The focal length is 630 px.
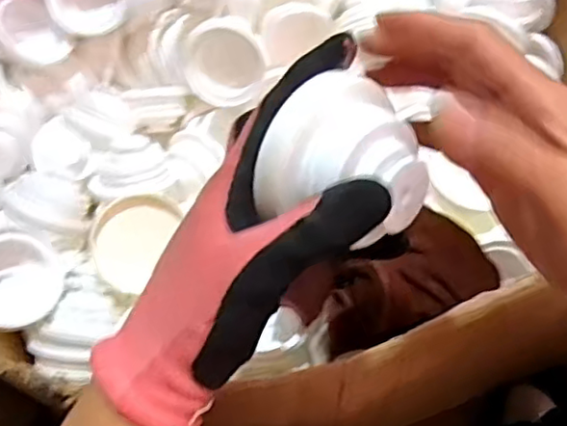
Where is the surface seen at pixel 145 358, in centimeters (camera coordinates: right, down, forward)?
(-5.4, 5.6, 24.8)

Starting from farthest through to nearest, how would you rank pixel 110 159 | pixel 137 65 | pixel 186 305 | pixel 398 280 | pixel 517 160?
1. pixel 137 65
2. pixel 110 159
3. pixel 398 280
4. pixel 186 305
5. pixel 517 160

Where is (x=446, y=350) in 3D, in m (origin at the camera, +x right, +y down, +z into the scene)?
(0.107, 0.090, 0.426)

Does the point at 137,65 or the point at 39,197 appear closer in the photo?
the point at 39,197

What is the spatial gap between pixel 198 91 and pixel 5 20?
0.572 ft

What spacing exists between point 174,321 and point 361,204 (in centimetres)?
8.5

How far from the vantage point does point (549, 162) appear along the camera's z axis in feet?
0.740

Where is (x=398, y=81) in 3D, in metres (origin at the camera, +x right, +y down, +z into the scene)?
(0.056, -0.065, 0.313)

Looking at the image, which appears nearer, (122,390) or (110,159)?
(122,390)

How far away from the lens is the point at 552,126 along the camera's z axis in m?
0.248

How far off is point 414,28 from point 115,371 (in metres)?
0.189

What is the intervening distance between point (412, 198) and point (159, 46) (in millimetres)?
394

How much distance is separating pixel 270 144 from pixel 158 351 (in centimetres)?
9.3

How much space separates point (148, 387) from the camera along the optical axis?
0.826 ft

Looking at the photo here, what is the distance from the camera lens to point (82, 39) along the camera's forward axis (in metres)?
0.564

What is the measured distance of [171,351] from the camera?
24.8 cm

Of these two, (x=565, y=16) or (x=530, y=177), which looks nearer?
(x=530, y=177)

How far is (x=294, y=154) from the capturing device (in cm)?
25.6

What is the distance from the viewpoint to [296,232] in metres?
0.239

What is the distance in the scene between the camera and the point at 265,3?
1.877 feet

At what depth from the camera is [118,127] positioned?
553 mm

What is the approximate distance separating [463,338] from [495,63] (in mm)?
219

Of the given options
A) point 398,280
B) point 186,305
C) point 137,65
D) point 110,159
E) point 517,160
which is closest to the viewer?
point 517,160
